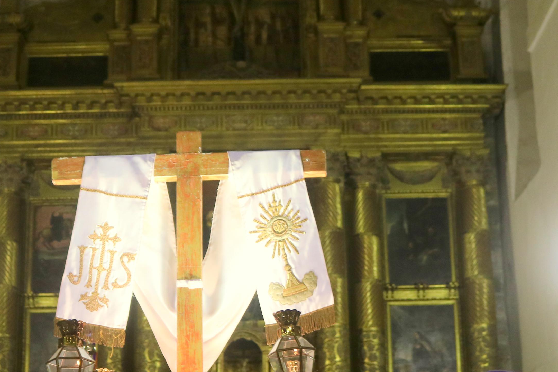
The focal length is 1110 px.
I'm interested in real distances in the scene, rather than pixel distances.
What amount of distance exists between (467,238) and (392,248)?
1087 millimetres

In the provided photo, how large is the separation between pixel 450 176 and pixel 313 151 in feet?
26.7

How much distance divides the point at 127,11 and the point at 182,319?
32.6ft

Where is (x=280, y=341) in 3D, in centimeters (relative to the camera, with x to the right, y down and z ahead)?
(1, 87, 615)

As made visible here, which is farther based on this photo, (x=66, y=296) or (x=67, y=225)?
(x=67, y=225)

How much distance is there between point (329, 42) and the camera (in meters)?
16.2

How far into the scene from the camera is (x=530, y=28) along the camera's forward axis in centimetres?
1496

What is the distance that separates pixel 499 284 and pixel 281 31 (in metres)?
5.04

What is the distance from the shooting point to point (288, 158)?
27.5 ft

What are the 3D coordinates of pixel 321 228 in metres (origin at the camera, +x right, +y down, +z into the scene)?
(0.59, 0.59, 15.42)

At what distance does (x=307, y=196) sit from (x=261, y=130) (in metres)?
6.83

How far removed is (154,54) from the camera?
16.2 m

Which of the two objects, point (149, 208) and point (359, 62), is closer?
point (149, 208)

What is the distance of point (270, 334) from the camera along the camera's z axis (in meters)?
7.53

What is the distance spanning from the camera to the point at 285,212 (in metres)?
8.34

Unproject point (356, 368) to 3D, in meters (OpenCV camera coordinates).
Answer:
(1.07, 2.52, 15.15)

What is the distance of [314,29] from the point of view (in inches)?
644

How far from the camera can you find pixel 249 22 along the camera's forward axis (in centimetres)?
1702

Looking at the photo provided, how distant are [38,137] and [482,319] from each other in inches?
268

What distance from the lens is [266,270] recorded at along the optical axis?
8246 millimetres
